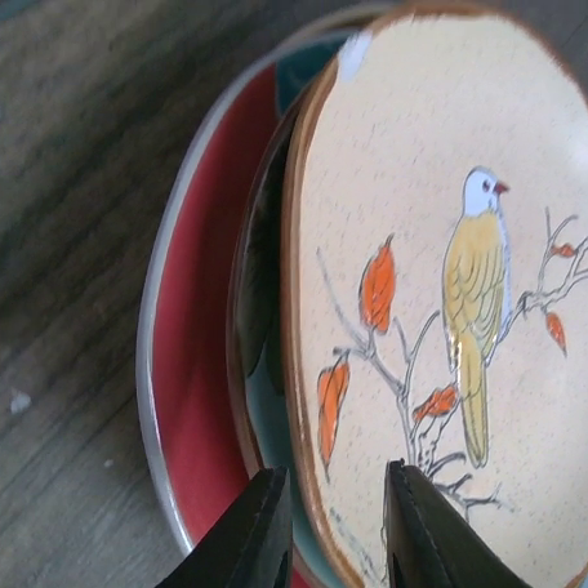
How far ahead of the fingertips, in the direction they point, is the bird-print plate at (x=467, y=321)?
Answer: 8.6 cm
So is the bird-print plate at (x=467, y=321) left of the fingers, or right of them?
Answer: Right
